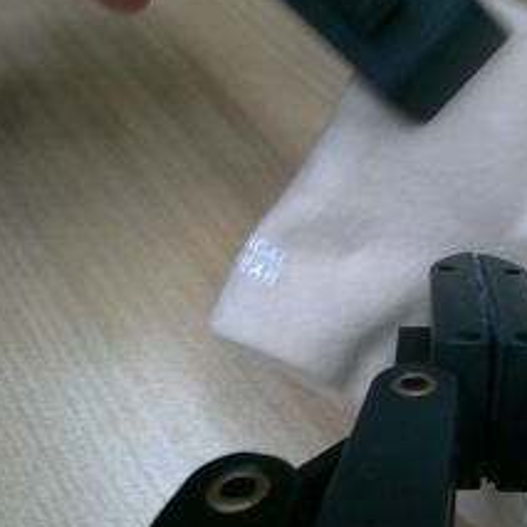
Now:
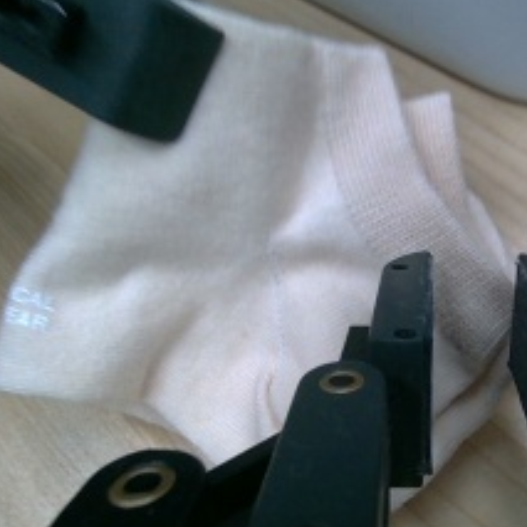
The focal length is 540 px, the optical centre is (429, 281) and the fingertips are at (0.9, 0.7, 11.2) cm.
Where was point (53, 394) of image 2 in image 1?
[263, 346]
